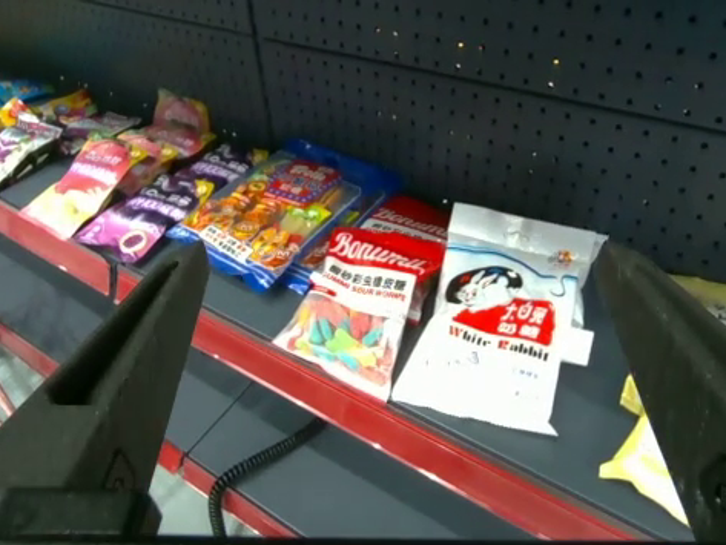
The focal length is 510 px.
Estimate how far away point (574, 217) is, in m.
0.570
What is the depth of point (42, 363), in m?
1.034
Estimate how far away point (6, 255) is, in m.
1.208
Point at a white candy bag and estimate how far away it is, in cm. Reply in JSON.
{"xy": [479, 373], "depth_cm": 42.8}
